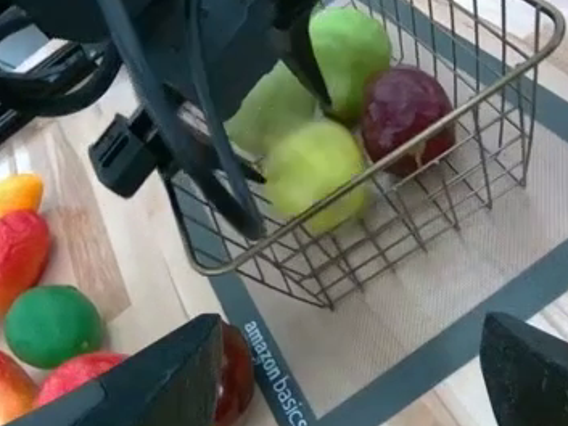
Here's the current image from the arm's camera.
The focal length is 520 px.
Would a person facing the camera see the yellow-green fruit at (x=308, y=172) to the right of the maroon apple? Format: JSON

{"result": "yes"}

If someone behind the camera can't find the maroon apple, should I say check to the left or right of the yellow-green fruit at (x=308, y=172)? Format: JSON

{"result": "right"}

